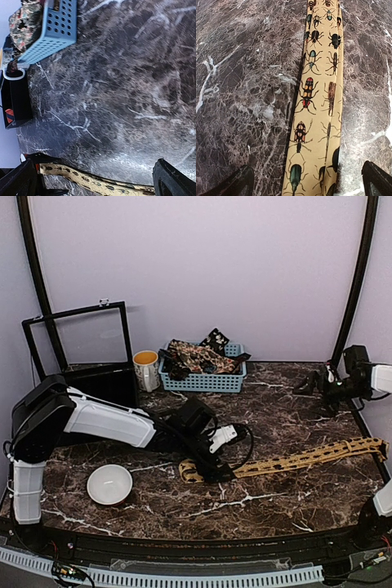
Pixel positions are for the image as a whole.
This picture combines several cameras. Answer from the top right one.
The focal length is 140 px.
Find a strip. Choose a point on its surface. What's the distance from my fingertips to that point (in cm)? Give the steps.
Where the fingertips would meet: pixel (308, 172), depth ≈ 9.2 cm
Strip: pixel (308, 189), depth ≈ 10.3 cm
Forward = object depth - fingertip depth = 10.3 - 9.2 = 1.1 cm
Right of the fingertips ≈ 0.1 cm
Down from the fingertips ≈ 2.4 cm
Total distance = sqrt(forward^2 + right^2 + down^2) = sqrt(1.1^2 + 0.1^2 + 2.4^2) = 2.6 cm
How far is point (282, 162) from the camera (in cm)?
11.8
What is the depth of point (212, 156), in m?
0.112
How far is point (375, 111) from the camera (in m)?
0.141
